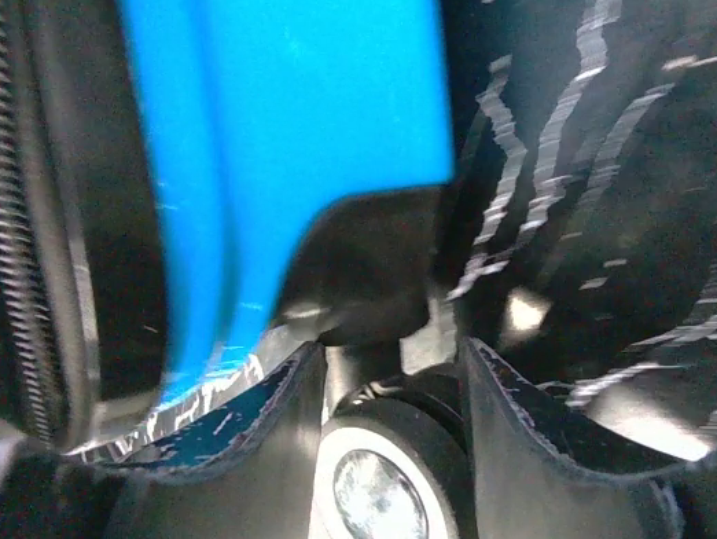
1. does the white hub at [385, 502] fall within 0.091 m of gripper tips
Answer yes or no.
yes
